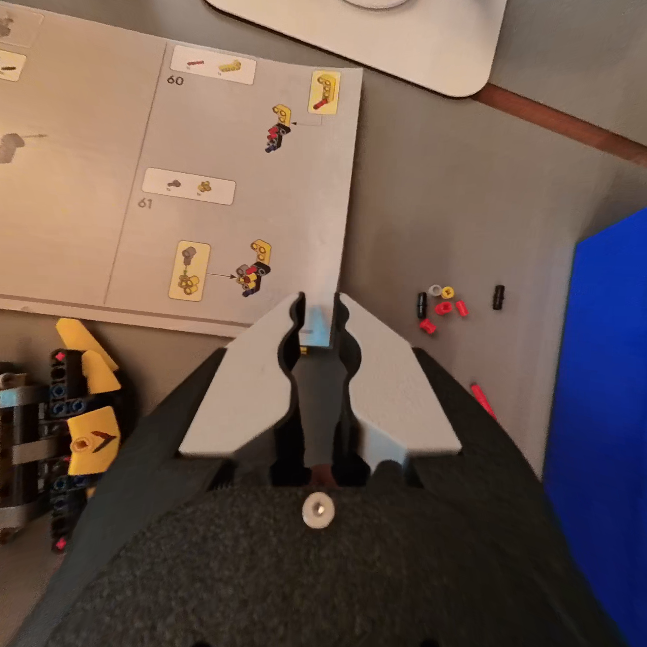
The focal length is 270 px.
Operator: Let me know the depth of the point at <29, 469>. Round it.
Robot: 12 cm.
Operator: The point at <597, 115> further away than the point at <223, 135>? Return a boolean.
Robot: True
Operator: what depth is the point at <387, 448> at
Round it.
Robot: 6 cm.
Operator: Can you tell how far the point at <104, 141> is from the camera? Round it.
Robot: 17 cm.
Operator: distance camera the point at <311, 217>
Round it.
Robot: 17 cm.
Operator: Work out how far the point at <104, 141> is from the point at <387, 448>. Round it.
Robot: 23 cm.
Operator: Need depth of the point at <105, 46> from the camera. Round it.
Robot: 18 cm.
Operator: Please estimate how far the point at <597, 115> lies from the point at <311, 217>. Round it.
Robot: 25 cm.
